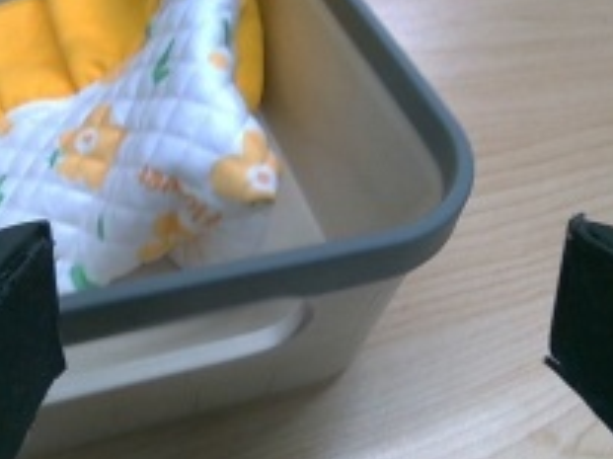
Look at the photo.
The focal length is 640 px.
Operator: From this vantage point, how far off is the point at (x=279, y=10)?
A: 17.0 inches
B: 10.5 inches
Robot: B
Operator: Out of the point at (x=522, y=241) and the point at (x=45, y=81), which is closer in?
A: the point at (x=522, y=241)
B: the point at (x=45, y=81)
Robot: B
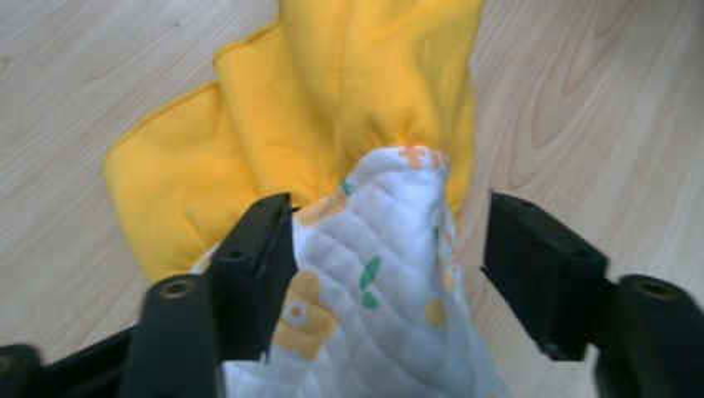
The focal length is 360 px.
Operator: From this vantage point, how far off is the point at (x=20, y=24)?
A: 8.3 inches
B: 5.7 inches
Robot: A
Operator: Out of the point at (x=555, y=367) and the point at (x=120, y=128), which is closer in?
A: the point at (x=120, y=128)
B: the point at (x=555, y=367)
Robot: B
